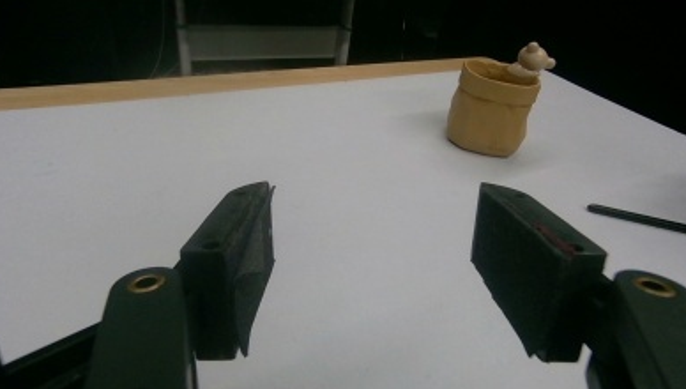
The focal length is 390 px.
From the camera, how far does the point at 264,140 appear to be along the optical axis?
1.192 ft

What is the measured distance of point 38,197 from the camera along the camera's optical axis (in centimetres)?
26.2

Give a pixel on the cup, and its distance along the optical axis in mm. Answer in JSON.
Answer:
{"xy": [494, 108], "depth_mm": 368}

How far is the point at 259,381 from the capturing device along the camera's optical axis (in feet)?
0.619

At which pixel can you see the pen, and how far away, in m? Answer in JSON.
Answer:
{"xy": [649, 220], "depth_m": 0.342}

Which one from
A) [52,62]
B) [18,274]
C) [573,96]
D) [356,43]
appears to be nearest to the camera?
[18,274]

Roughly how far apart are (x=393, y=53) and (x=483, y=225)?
209.3 centimetres

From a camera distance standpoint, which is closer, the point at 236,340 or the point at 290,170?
the point at 236,340

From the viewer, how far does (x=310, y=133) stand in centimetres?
38.7

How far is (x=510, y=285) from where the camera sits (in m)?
0.086

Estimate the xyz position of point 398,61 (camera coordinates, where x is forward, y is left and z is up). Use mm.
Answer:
(2077, -300, 723)

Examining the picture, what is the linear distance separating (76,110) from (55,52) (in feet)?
4.305

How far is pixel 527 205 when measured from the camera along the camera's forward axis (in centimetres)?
8.7

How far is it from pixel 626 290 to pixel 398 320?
17.5 cm

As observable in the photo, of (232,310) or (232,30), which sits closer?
(232,310)

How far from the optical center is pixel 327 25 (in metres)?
1.781

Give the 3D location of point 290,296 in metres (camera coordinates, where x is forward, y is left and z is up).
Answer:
(0.231, 0.032, -0.061)

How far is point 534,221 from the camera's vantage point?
0.080m

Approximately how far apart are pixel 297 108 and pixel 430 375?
1.012 feet
